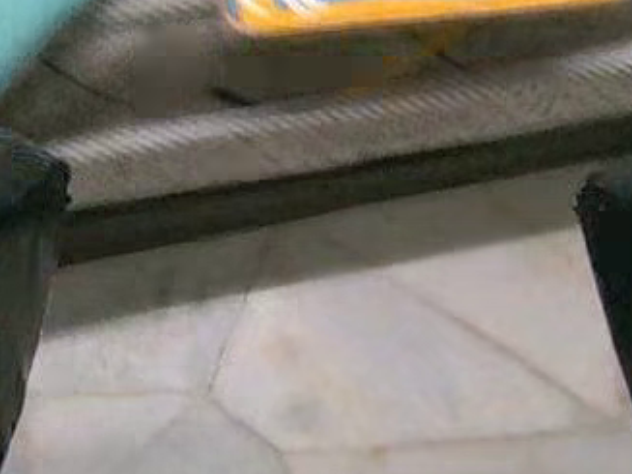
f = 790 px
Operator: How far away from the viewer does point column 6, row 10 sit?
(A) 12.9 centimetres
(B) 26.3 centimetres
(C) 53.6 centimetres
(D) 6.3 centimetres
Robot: (B) 26.3 centimetres
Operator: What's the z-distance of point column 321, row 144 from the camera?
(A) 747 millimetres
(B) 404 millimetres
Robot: (B) 404 millimetres
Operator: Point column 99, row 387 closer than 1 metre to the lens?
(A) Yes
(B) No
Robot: (A) Yes
